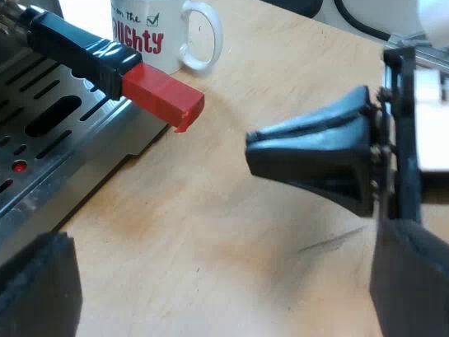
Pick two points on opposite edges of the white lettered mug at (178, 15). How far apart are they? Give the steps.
True span ≈ 10.6 cm
Edges: (111, 17), (216, 14)
Span in pixels = √((216 − 111)² + (17 − 14)²) = 105 px
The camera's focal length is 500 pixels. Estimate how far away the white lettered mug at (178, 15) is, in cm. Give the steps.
Depth = focal length × true span ÷ span in pixels = 500 × 10.6 ÷ 105 = 50.5 cm
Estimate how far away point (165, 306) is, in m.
0.358
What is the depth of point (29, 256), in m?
0.101
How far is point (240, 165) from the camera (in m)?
0.460
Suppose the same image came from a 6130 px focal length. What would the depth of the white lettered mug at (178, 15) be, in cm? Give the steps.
Depth = focal length × true span ÷ span in pixels = 6130 × 10.6 ÷ 105 = 618.8 cm
